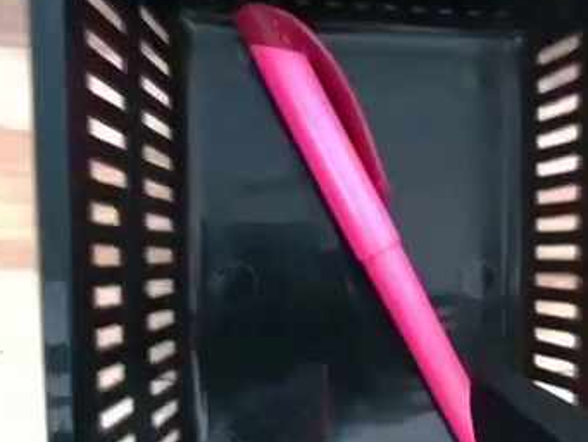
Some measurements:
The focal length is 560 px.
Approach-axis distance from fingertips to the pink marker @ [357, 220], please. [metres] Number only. 0.033
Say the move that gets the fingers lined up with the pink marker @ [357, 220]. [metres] 0.009 to the left and 0.027 up
